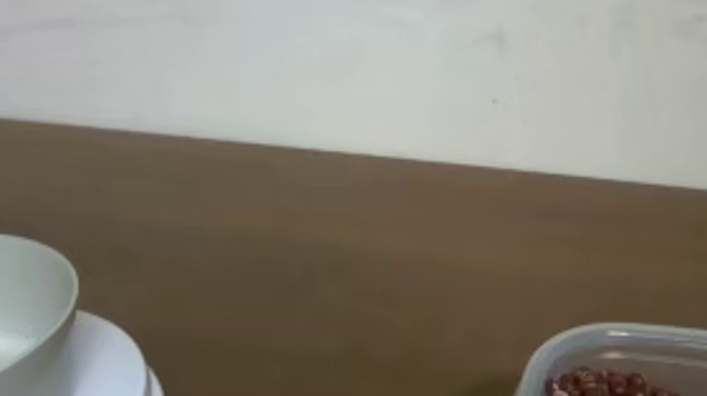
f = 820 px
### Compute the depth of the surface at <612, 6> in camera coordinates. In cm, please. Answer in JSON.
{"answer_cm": 55.2}

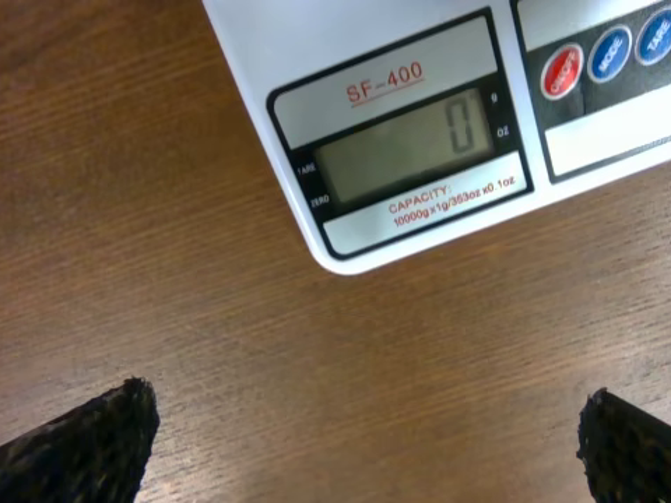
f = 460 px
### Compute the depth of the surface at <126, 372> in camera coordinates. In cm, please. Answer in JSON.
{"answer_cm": 18.0}

